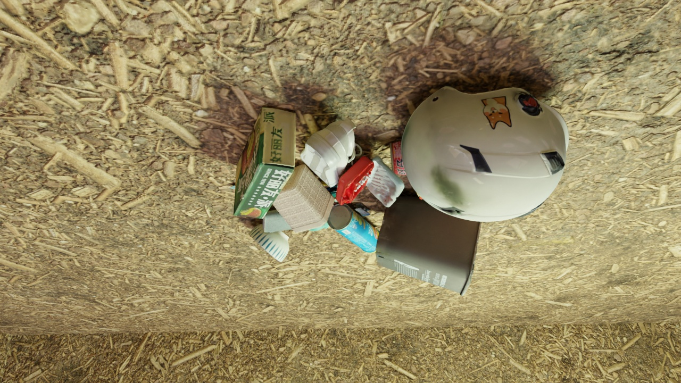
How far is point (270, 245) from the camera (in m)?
1.267
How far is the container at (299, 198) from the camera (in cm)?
102.7
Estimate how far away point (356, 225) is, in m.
1.229
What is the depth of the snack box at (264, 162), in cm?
90.3
